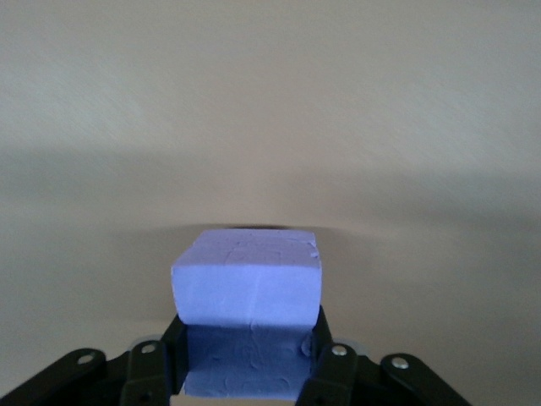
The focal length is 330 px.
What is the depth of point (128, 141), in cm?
19.2
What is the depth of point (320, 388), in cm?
8.8
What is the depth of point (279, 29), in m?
0.183
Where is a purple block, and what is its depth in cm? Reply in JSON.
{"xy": [247, 285], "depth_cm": 12.1}
